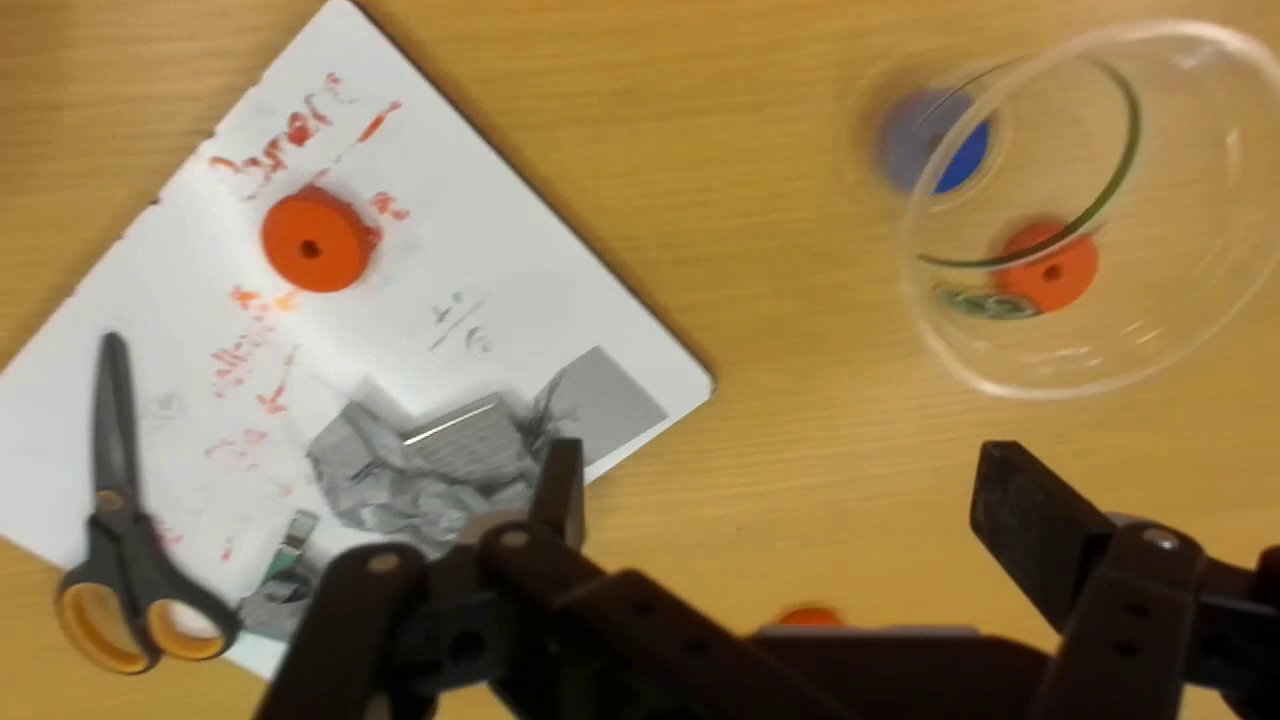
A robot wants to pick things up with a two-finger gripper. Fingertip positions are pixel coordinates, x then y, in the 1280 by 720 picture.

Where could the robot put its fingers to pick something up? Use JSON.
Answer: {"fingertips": [[251, 180], [384, 291]]}

